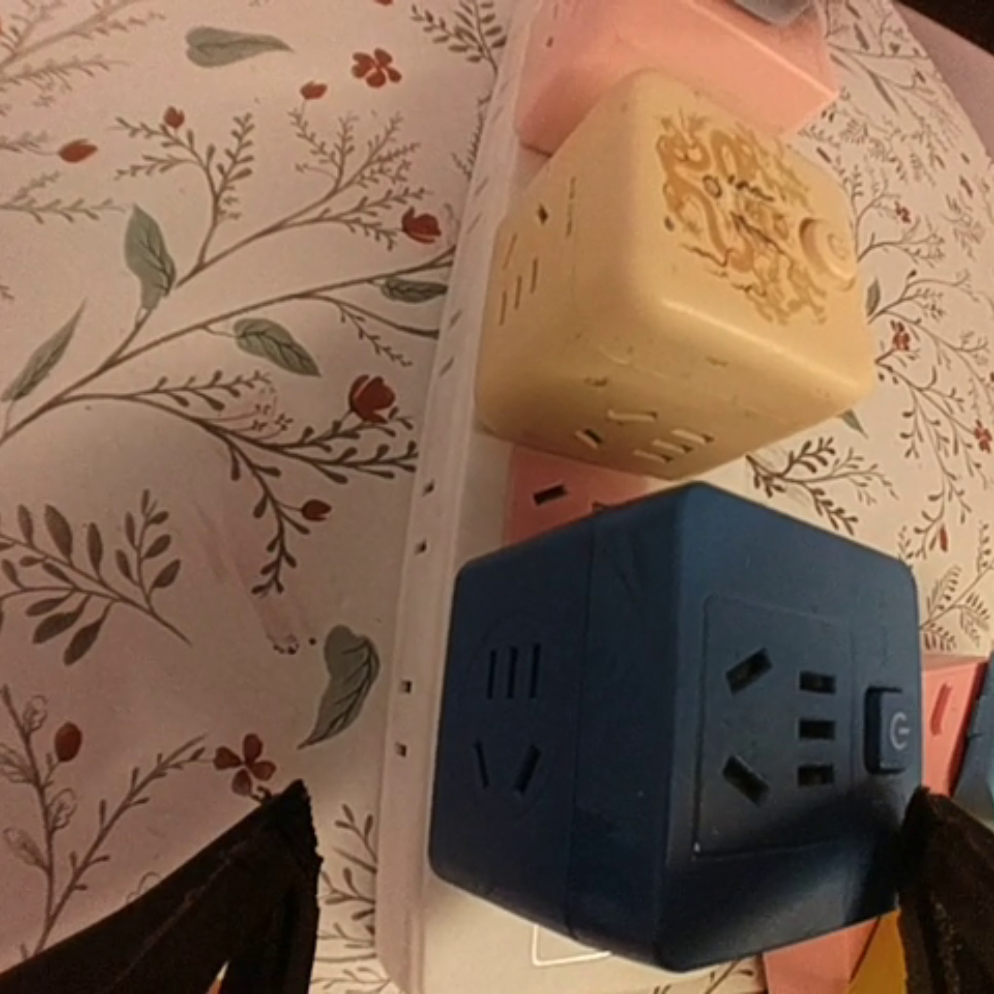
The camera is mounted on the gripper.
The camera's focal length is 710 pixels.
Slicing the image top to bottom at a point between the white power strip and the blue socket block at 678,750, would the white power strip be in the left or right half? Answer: left
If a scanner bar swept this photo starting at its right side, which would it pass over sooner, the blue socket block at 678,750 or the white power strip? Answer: the blue socket block
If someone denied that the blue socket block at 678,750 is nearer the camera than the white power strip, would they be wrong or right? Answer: wrong
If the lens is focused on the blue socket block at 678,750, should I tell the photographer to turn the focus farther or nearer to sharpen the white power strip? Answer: farther
